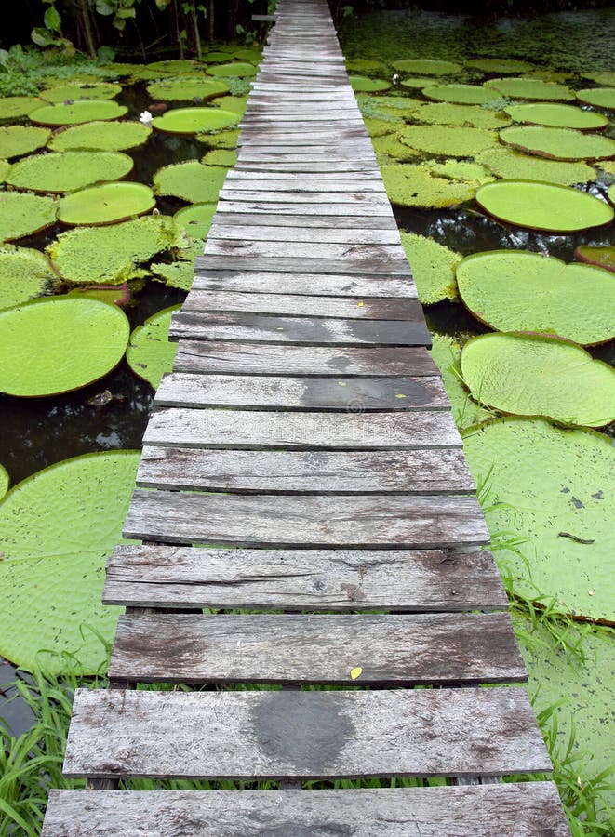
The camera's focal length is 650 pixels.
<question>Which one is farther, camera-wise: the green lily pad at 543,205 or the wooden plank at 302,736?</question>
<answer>the green lily pad</answer>
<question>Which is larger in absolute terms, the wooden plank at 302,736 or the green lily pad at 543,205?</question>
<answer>the wooden plank</answer>
